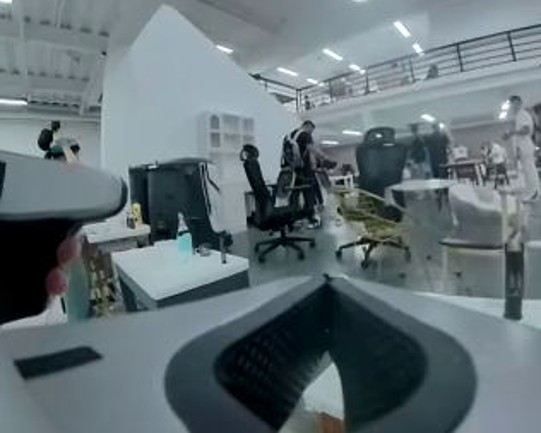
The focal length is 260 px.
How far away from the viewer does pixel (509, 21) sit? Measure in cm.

Around 292.1 centimeters.

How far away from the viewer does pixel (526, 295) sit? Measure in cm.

Around 102.6 centimeters.

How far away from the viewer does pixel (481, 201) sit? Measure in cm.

Around 204.7 centimeters.

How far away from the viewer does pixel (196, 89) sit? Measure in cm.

Around 369.1 centimeters.

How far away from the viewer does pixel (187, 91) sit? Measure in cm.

Around 355.3 centimeters.

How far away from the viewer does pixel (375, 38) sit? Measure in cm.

Around 541.4 centimeters.

